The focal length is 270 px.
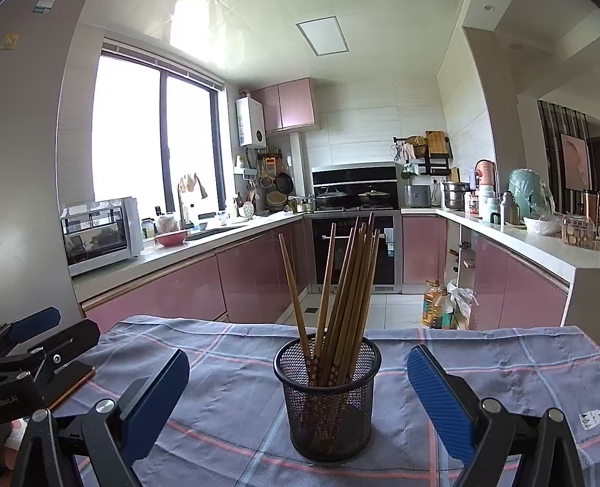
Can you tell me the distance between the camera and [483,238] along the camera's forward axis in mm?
1039

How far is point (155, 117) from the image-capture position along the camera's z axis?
162.9cm

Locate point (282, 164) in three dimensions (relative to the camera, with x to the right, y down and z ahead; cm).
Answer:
(-20.1, -90.5, 297.9)

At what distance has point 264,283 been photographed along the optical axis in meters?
1.75

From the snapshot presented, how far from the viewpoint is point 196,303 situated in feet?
3.52

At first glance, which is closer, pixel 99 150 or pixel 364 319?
pixel 364 319

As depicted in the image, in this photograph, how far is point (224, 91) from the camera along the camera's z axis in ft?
7.49

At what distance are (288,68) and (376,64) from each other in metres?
0.86

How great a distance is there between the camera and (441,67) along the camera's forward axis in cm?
201.3

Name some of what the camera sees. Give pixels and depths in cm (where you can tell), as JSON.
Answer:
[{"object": "black mesh holder", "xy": [330, 404]}, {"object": "white tag", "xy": [591, 419]}, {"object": "checked cloth", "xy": [492, 358], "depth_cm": 27.2}]

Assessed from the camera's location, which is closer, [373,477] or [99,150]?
[373,477]

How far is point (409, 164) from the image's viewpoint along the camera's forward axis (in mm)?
2548

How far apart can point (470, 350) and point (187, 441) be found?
37.6 cm

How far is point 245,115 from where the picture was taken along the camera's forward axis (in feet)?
8.01

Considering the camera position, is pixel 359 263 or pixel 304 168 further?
pixel 304 168

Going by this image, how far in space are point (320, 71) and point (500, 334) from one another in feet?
9.20

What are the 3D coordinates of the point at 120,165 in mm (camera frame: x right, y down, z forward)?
(-1102, -519, 1351)

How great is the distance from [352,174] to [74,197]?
2.43 metres
